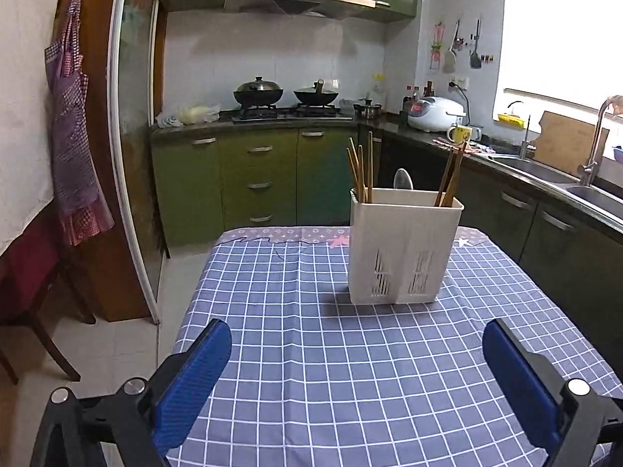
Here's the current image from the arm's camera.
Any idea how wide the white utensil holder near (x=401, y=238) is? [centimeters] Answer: 13.9 cm
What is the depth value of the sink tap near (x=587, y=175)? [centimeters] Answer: 99.2 cm
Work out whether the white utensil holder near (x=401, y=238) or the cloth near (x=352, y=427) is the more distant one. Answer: The white utensil holder
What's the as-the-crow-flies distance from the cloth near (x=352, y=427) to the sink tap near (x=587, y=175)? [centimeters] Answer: 129.2 cm
